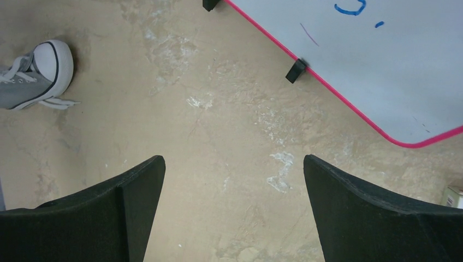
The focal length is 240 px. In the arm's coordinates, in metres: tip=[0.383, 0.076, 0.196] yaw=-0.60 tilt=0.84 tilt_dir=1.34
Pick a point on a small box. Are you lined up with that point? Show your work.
Small box: at (450, 192)
Going straight down, the gripper lands at: (286, 129)
Offset right in the image: about 0.179 m
Offset up in the image: about -0.059 m
Image right, in the arm's axes = (cos(yaw), sin(yaw)) = (cos(-0.60), sin(-0.60)) = (0.825, -0.565)
Image up, in the arm's axes = (-sin(yaw), cos(yaw)) = (0.565, 0.825)
Move = offset right * image right + offset up * image up = 0.179 * (0.825, -0.565) + (-0.059) * (0.565, 0.825) = (0.114, -0.150) m
Target = tip + move = (0.383, 0.076) + (0.114, -0.150) = (0.497, -0.074) m
Length of the move = sqrt(0.114^2 + (-0.150)^2) = 0.188 m
Lined up (within 0.02 m)? 0.188 >= 0.02, so no
